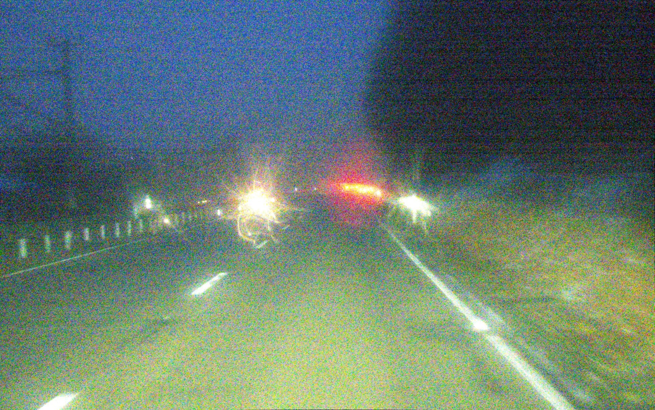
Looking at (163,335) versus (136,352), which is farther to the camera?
(163,335)

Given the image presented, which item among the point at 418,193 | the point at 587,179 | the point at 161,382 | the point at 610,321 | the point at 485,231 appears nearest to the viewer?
the point at 161,382

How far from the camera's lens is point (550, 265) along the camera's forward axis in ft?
54.9

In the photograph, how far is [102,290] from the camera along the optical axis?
1715 centimetres

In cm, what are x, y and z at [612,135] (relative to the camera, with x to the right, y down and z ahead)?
(649, -145, 2640)

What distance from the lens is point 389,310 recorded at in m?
14.0

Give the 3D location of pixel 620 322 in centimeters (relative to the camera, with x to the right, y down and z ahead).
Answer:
(289, 118, 1144)

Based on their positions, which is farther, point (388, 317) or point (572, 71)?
point (572, 71)

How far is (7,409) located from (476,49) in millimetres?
40675

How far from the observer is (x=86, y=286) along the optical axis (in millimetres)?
17288

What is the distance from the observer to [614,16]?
26.8 m

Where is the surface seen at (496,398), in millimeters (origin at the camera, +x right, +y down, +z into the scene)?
(1234, 1413, 8407)

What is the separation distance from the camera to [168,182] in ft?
132

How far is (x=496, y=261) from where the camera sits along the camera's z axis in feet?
67.6

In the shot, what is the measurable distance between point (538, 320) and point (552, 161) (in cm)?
2103

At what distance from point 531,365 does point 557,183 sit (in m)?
16.7

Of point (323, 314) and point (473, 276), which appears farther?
point (473, 276)

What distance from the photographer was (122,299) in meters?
15.4

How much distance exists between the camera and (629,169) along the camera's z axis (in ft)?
69.7

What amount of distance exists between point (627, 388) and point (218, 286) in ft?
33.2

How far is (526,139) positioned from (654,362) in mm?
28363

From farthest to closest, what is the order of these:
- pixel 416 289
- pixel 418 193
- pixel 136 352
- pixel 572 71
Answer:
pixel 418 193
pixel 572 71
pixel 416 289
pixel 136 352

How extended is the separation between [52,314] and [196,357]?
3.93 meters
